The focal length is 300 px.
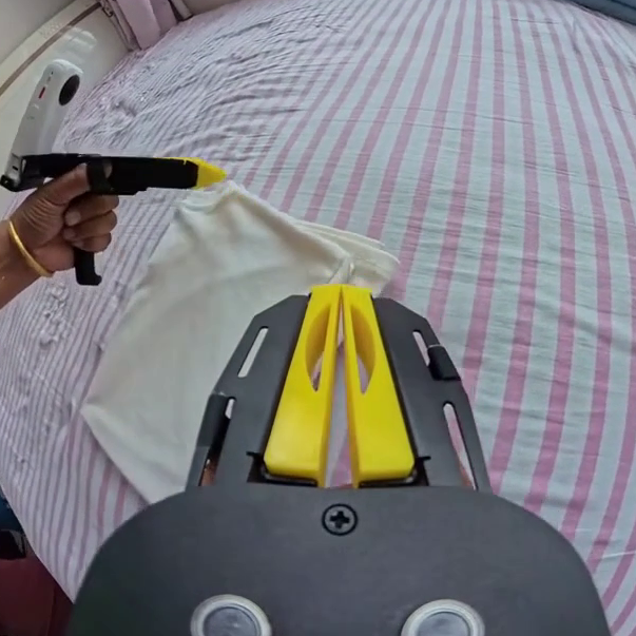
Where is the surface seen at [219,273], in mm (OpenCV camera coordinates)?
(-100, -43, 288)

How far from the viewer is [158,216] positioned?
15.47 inches

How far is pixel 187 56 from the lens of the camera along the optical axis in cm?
66.8

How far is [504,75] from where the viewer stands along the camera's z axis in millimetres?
267

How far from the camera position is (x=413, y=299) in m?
0.229

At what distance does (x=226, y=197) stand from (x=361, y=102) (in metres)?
0.217

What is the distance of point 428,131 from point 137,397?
43.1 cm

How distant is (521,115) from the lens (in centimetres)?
24.2

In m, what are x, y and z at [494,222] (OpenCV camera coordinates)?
(0.155, -0.083, 0.221)

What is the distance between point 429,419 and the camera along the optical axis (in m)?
0.069

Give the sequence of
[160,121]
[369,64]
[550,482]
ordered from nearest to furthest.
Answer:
[550,482] → [369,64] → [160,121]

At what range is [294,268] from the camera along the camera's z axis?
0.831 ft

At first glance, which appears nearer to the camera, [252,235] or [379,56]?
[252,235]

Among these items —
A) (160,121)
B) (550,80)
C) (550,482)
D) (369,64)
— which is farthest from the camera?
(160,121)

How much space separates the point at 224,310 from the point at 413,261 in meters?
0.178

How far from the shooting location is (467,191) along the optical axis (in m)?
0.237

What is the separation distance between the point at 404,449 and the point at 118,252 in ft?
1.662

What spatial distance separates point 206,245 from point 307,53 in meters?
0.433

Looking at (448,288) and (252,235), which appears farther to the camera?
(252,235)

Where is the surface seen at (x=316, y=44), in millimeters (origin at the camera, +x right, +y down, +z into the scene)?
(-14, -520, 416)

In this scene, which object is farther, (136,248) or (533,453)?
(136,248)

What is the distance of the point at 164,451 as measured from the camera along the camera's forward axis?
0.246 metres

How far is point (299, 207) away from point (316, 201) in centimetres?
2.0
